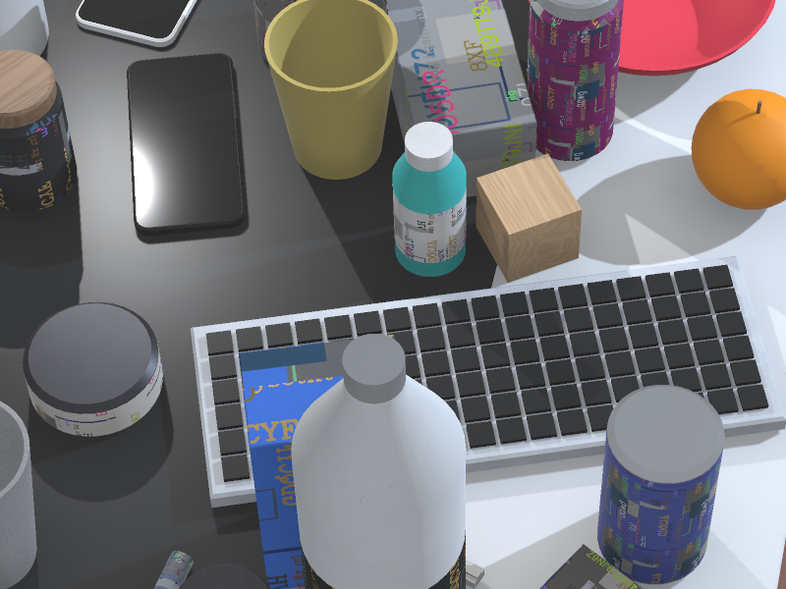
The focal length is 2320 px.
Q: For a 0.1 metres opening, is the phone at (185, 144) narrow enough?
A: yep
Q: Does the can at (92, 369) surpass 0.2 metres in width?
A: nope
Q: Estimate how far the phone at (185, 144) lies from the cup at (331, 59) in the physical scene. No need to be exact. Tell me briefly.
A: ~0.1 metres
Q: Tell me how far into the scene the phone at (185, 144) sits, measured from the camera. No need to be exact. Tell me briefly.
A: Close to 1.6 metres.
